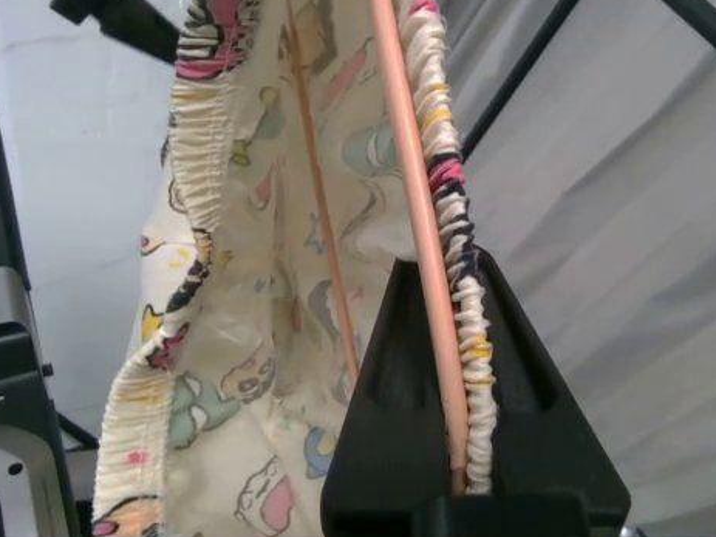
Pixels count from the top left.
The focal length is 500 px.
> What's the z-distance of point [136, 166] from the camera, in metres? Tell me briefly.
The distance from the camera to point [136, 166] is 1.511 metres.
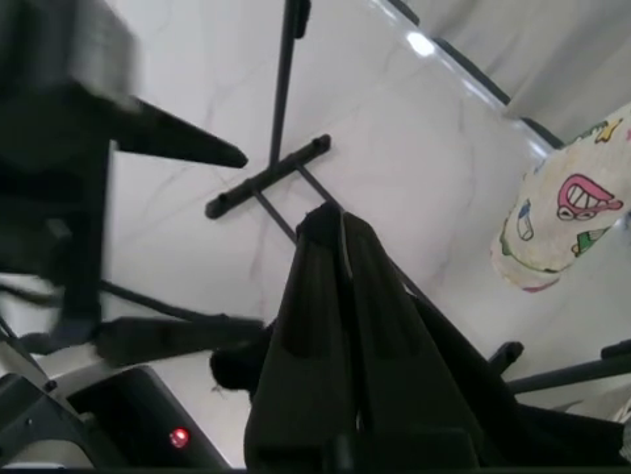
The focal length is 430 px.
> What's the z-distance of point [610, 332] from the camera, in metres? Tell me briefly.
The distance from the camera to point [610, 332] is 1.138 metres.
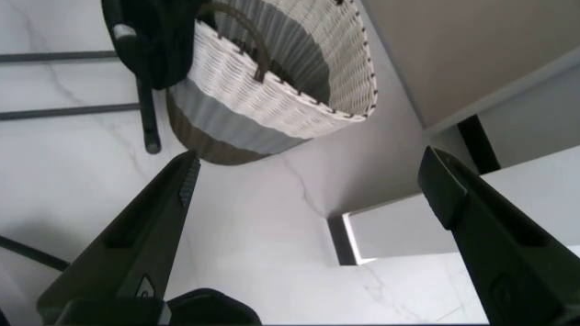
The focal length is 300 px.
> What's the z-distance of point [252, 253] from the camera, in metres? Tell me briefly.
The distance from the camera to point [252, 253] is 0.819 metres.
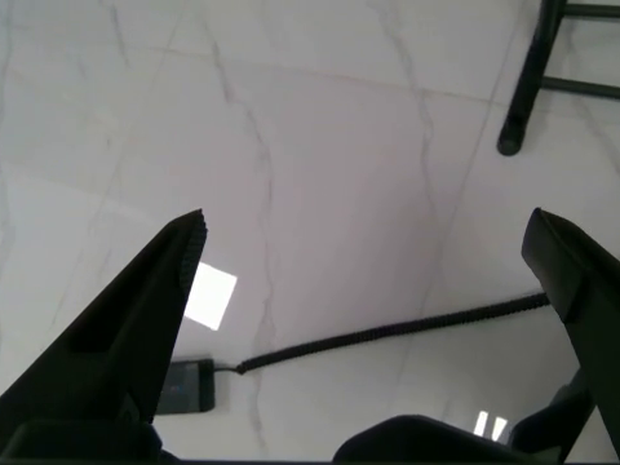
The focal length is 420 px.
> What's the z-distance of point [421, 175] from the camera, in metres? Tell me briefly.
The distance from the camera to point [421, 175] is 0.759 metres.
